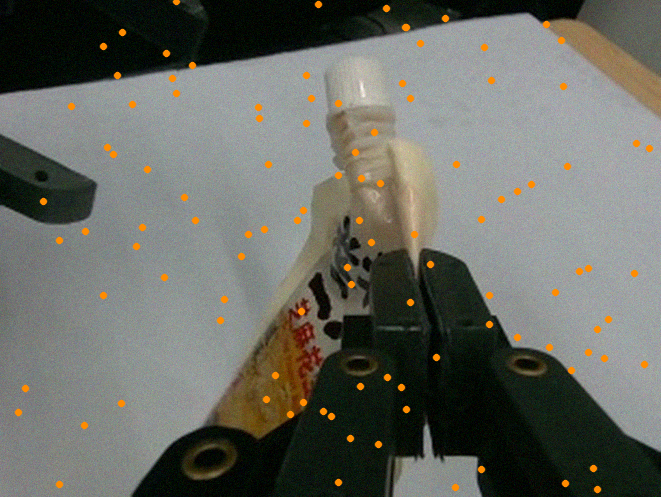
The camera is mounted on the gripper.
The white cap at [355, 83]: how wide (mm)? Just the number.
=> 16
